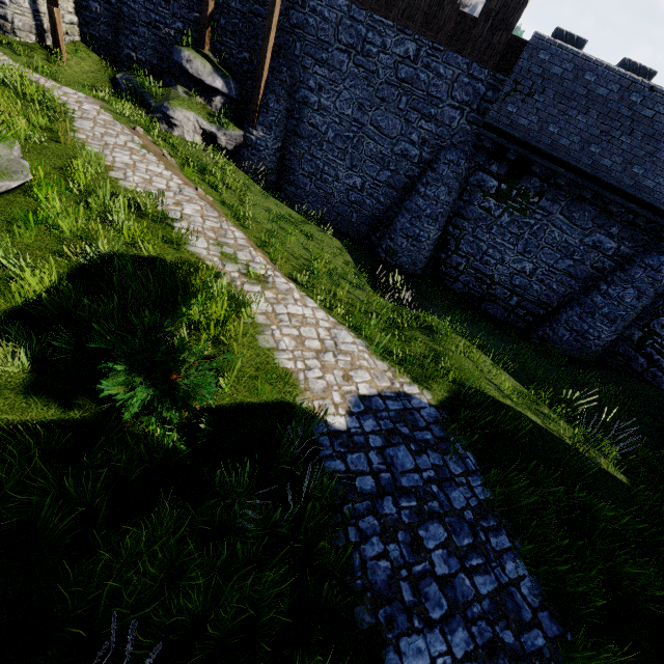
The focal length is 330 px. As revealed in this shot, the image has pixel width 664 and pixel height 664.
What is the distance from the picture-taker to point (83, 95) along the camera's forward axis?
11.2 meters

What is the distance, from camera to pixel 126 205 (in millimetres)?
6961

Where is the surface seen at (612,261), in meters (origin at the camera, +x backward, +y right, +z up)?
(-12.89, 10.90, 2.72)

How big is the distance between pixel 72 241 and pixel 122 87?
13.0m

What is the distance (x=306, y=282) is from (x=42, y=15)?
16.1 meters

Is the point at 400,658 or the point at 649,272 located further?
the point at 649,272

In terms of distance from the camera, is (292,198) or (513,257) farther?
(292,198)

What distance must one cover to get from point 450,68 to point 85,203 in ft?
42.1

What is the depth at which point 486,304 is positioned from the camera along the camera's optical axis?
620 inches

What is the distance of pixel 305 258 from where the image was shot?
1109 centimetres

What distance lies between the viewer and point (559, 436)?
7.42 meters

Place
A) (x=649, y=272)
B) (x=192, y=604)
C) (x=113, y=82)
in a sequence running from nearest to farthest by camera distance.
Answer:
(x=192, y=604) < (x=649, y=272) < (x=113, y=82)

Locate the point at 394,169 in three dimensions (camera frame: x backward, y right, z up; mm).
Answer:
(-14508, 2743, 7095)

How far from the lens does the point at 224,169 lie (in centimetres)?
1390

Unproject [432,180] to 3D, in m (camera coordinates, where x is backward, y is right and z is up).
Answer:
(-13.45, 4.05, 6.16)

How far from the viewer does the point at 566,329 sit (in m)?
13.4

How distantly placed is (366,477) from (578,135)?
43.7 feet

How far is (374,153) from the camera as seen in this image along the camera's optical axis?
14.5 metres

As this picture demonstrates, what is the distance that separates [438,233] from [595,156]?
5.59 metres

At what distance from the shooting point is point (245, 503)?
3.80 meters

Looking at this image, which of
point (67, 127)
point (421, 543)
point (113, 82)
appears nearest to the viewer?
point (421, 543)

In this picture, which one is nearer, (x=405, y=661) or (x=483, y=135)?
(x=405, y=661)

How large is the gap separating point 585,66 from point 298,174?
1136 centimetres
